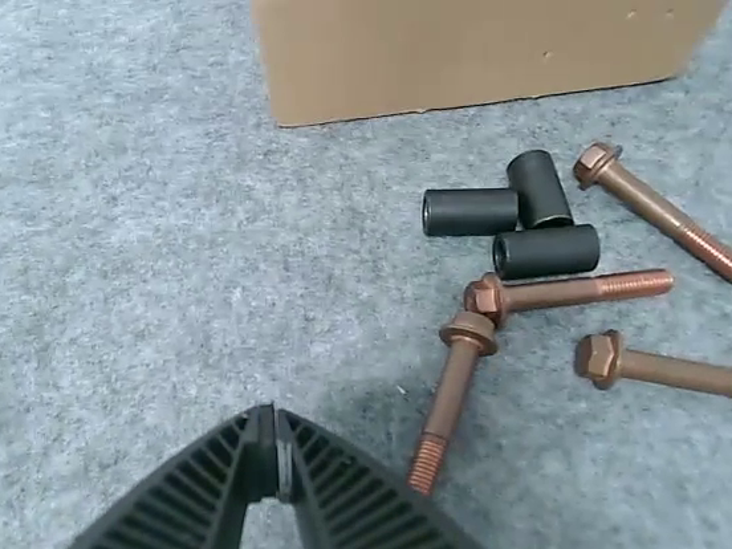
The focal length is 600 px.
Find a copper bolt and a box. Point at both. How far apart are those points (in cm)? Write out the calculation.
Copper bolt: at (470, 332), depth ≈ 20.6 cm
Box: at (341, 59), depth ≈ 24.5 cm
Gap across the image ≈ 11.8 cm
Depth gap = 24.5 - 20.6 = 3.9 cm
Straight-line distance = √(gap across the image² + depth gap²) = √(11.8² + 3.9²) = 12.4 cm
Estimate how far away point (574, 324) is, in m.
0.222
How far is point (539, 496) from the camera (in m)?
0.194
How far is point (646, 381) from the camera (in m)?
0.204
